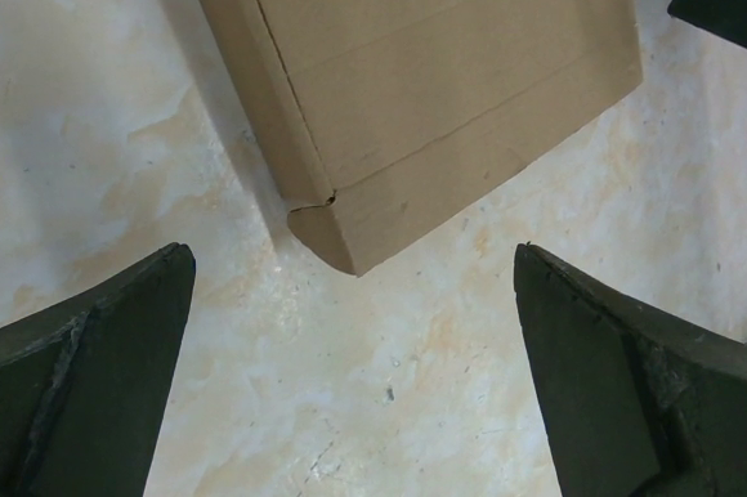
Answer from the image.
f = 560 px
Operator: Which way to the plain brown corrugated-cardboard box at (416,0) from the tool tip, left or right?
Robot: right
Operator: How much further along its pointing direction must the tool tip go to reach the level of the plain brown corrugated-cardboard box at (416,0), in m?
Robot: 0.097 m
